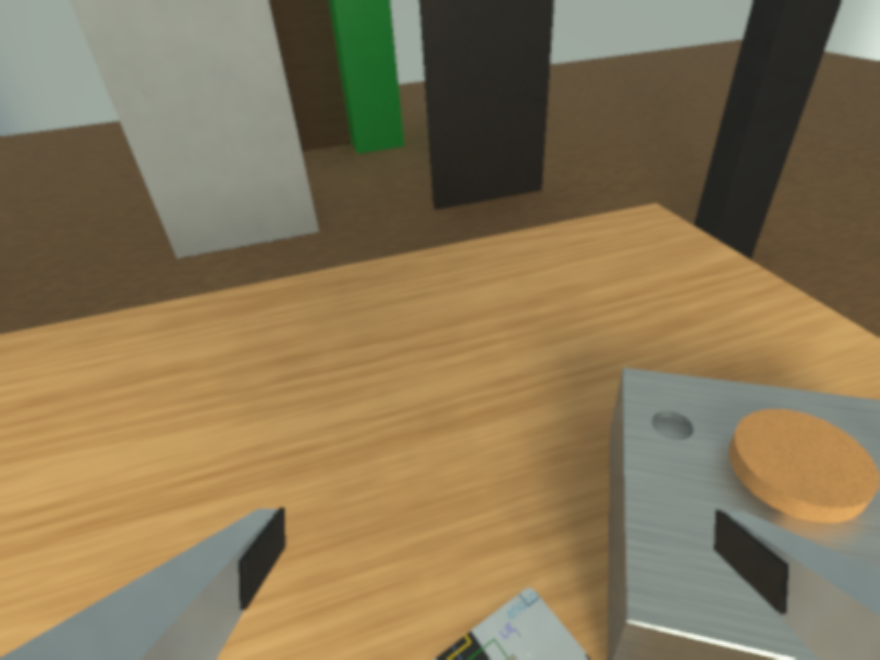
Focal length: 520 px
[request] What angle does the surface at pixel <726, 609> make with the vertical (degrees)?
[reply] 90 deg
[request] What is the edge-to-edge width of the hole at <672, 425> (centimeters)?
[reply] 1.8 centimetres
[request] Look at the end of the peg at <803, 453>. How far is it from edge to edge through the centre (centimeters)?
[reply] 5.1 centimetres
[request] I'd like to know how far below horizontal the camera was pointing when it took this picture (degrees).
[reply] 37 deg
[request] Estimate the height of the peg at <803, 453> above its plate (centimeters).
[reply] 1.0 centimetres
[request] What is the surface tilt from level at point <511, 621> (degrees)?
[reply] 0 deg
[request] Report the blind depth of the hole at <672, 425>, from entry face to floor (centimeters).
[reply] 0.5 centimetres
